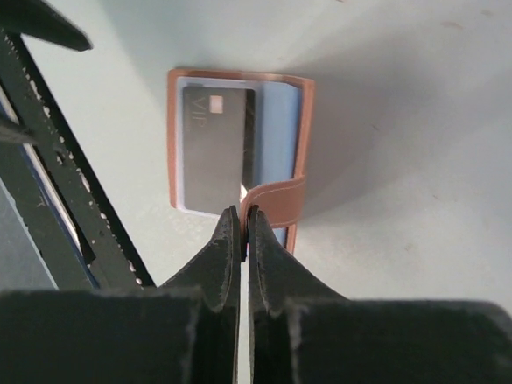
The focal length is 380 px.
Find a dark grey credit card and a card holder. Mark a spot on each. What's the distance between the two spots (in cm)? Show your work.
Dark grey credit card: pixel (219, 108), depth: about 24.3 cm
Card holder: pixel (283, 135), depth: about 22.5 cm
Gap in the image plane: about 4.4 cm
Depth gap = 24.3 - 22.5 = 1.8 cm
Total distance = sqrt(gap in the image plane^2 + depth gap^2) = sqrt(4.4^2 + 1.8^2) = 4.8 cm
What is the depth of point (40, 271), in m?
0.407
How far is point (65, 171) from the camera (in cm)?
35.3
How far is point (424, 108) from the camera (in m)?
0.196
